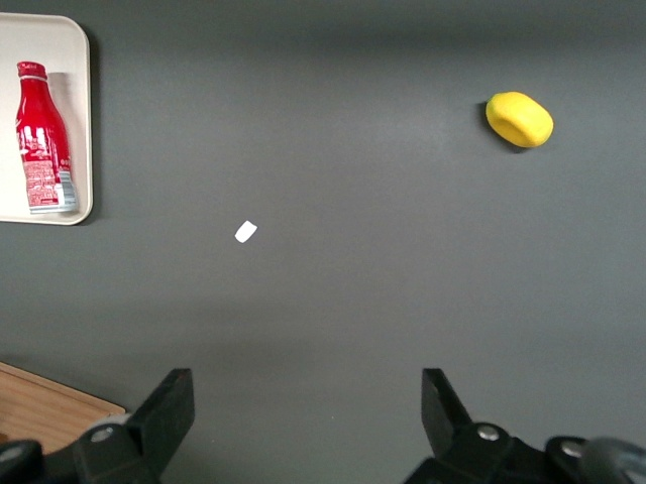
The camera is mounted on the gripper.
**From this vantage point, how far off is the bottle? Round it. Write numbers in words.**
Nineteen inches

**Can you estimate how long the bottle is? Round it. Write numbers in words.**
Seven inches

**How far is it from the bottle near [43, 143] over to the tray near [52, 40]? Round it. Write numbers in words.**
Six inches

